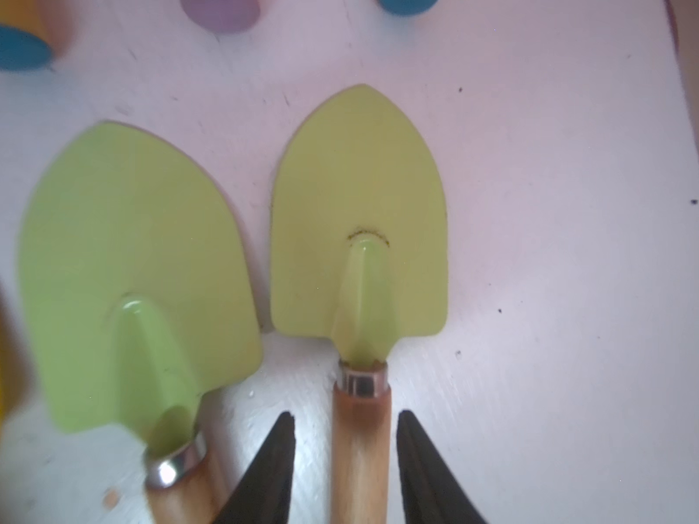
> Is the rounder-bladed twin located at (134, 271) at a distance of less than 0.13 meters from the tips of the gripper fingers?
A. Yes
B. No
A
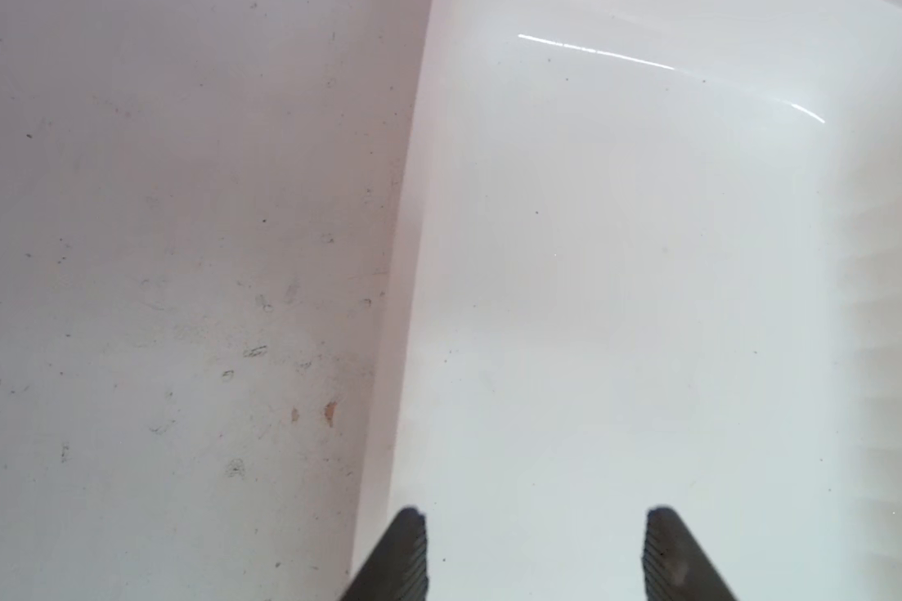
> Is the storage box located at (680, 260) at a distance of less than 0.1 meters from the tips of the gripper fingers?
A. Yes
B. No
B
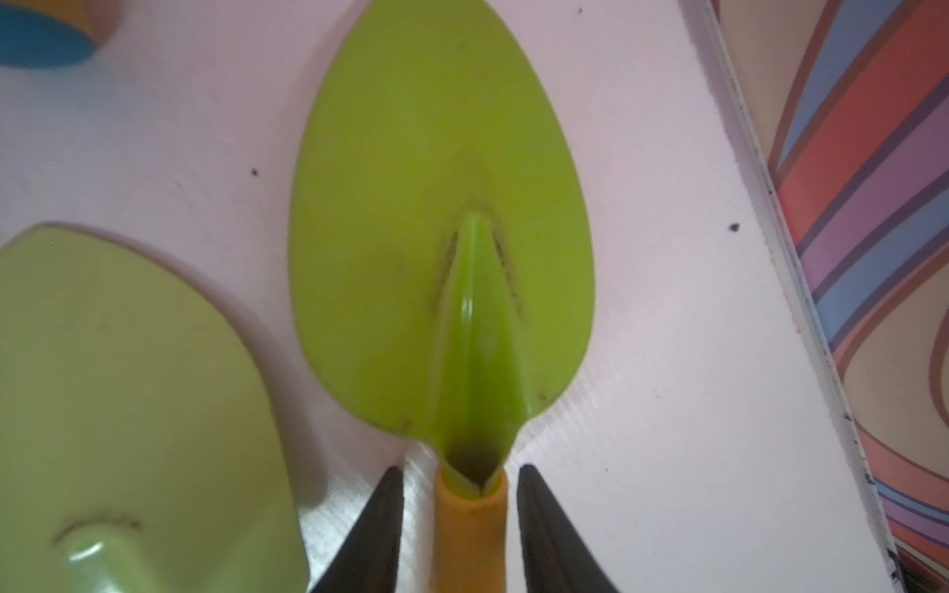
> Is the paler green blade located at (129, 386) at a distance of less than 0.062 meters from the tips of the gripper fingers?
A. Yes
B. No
B
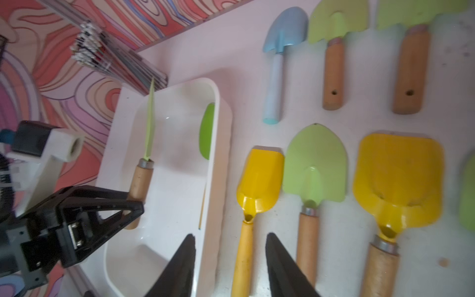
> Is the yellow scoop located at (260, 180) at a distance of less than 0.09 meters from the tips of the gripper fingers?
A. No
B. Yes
A
